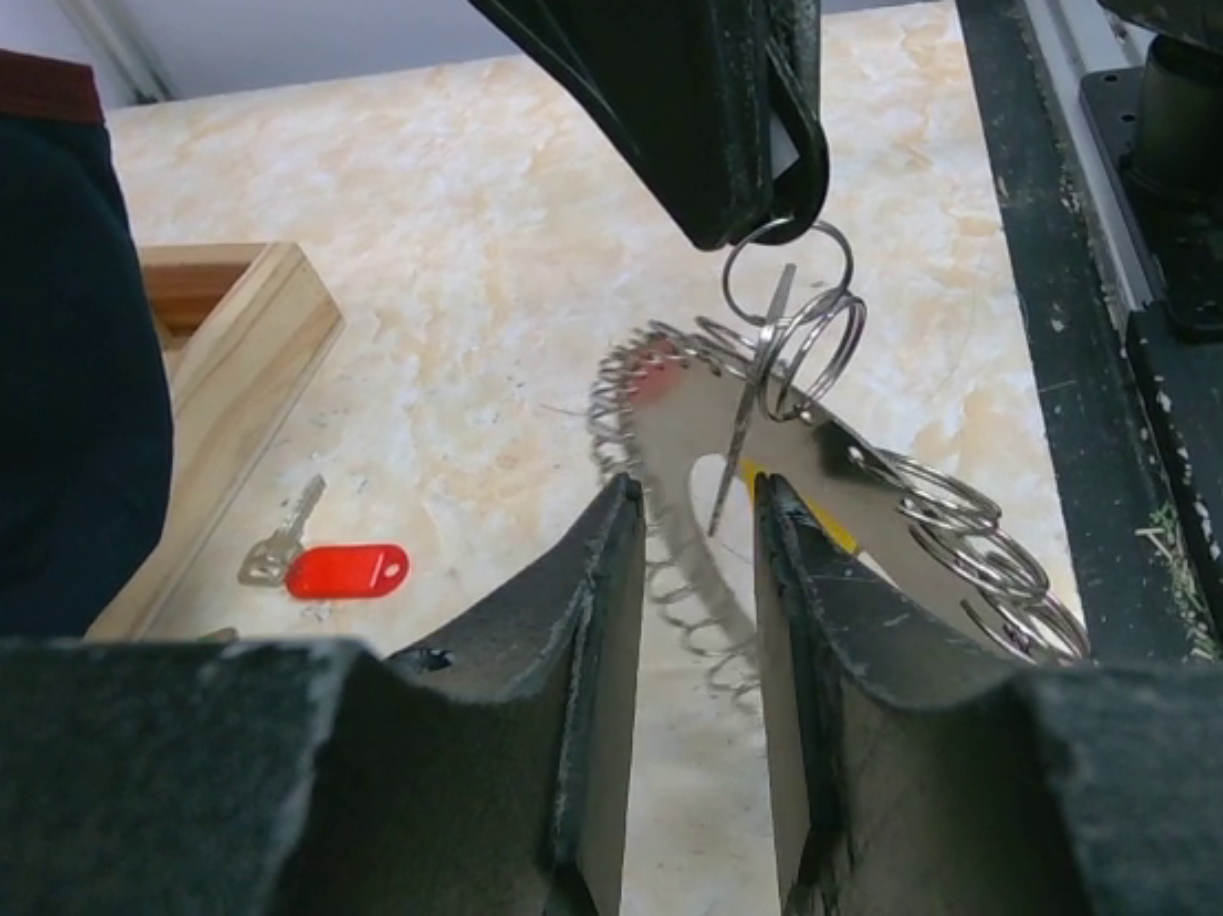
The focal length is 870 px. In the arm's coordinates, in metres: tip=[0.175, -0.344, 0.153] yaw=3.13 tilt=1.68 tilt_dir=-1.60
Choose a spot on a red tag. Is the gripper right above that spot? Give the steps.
Red tag: pixel (361, 571)
Spot straight below the gripper: (813, 802)
Error right in the picture ≈ -0.161 m
Error up in the picture ≈ 0.090 m
Picture right, in the arm's axes = (cos(yaw), sin(yaw)) = (cos(3.13), sin(3.13)) = (-1.000, 0.012)
Picture up, in the arm's axes = (-sin(yaw), cos(yaw)) = (-0.012, -1.000)
Move = error right × picture right + error up × picture up = -0.161 × (-1.000, 0.012) + 0.090 × (-0.012, -1.000) = (0.160, -0.092) m
Goal = tip + move = (0.175, -0.344) + (0.160, -0.092) = (0.335, -0.436) m
Length of the move = √(0.160² + (-0.092)²) = 0.185 m
Lined up (within 0.02 m)? 0.185 ≥ 0.02, so no
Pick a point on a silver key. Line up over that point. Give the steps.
Silver key: pixel (268, 560)
Spot straight below the gripper: (813, 802)
Error right in the picture ≈ -0.205 m
Error up in the picture ≈ 0.101 m
Picture right, in the arm's axes = (cos(yaw), sin(yaw)) = (cos(3.13), sin(3.13)) = (-1.000, 0.012)
Picture up, in the arm's axes = (-sin(yaw), cos(yaw)) = (-0.012, -1.000)
Move = error right × picture right + error up × picture up = -0.205 × (-1.000, 0.012) + 0.101 × (-0.012, -1.000) = (0.204, -0.103) m
Goal = tip + move = (0.175, -0.344) + (0.204, -0.103) = (0.379, -0.447) m
Length of the move = √(0.204² + (-0.103)²) = 0.229 m
Lined up to begin with (within 0.02 m)? 0.229 ≥ 0.02, so no
